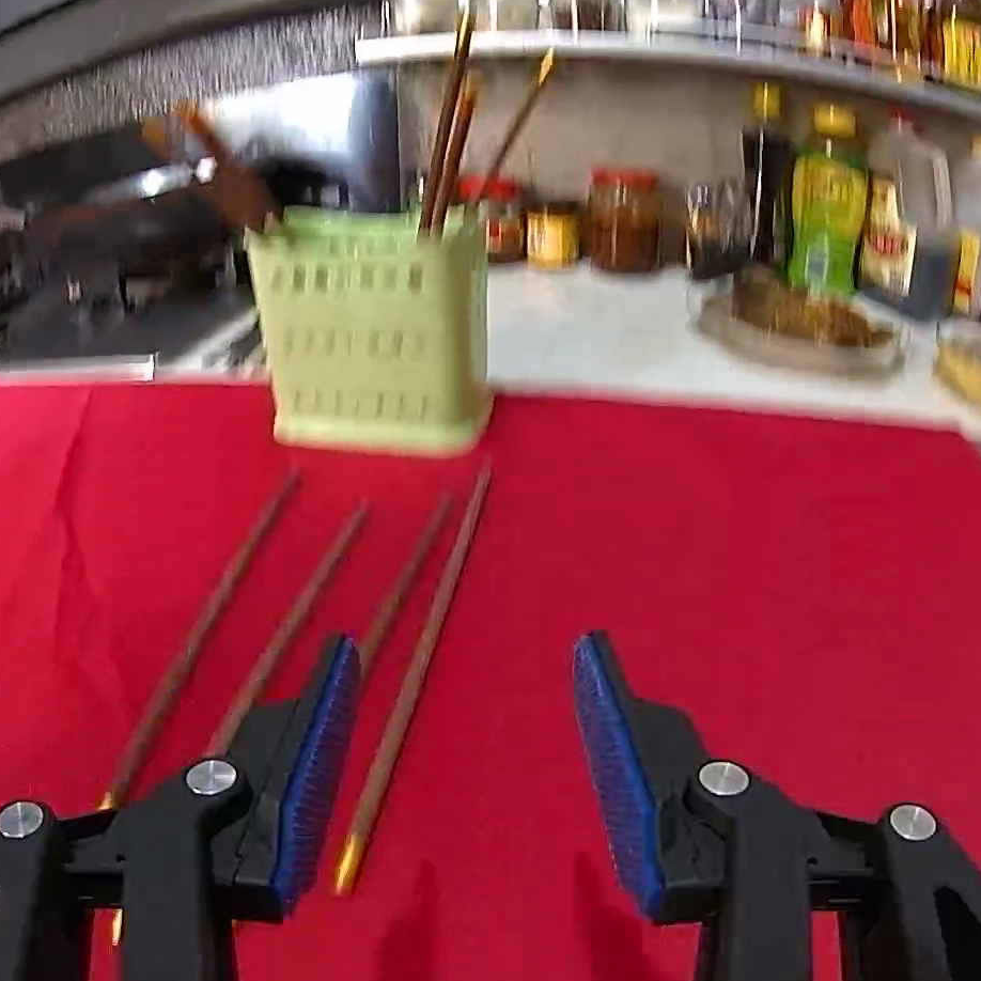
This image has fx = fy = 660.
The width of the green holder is 0.14 meters.
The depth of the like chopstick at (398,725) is 0.23 meters.
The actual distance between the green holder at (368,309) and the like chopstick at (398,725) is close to 0.24 meters.
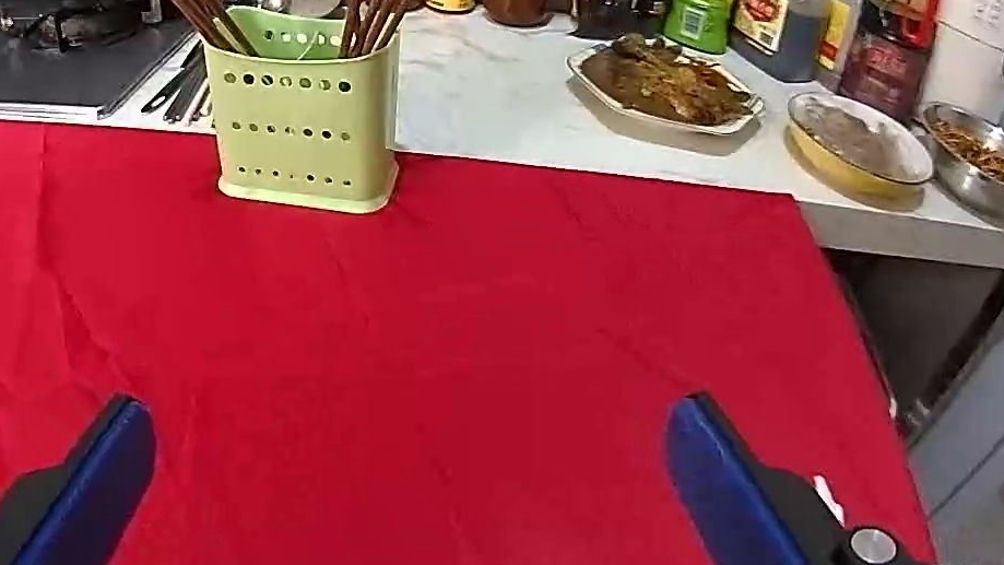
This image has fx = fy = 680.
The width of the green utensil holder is 0.14 meters.
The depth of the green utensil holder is 0.48 meters.
